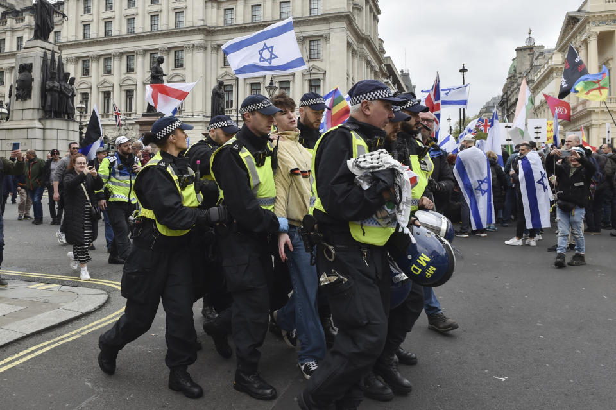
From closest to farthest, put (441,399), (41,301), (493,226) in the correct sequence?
1. (441,399)
2. (41,301)
3. (493,226)

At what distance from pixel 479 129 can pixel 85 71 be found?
58.0m

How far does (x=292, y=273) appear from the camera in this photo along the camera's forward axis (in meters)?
3.67

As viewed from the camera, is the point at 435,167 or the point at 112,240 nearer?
the point at 435,167

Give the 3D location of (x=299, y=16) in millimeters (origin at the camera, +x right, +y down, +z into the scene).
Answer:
(-899, -21152, 53656)

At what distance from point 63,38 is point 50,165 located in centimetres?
5938

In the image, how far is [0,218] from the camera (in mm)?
6027

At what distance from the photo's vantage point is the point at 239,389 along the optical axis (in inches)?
133

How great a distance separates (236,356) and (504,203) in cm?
1144

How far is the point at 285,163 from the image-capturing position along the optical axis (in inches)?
148

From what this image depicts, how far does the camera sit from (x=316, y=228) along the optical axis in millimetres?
2951

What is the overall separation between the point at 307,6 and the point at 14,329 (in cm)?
5456

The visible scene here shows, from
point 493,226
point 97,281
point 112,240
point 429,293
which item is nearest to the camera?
point 429,293

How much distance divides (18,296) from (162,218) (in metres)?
3.56

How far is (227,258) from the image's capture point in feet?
11.1

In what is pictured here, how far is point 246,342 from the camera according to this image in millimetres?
3314

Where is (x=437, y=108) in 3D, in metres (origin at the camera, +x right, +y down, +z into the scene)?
(2.76, -2.04, 10.15)

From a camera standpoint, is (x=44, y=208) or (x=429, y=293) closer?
(x=429, y=293)

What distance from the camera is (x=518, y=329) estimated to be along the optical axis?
15.5 feet

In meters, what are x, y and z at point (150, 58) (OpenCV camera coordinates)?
(-19.40, -18.02, 58.94)

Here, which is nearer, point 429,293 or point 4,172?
point 429,293

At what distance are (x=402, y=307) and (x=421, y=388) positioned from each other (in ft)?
1.96

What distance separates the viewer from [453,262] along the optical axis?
3.07 metres
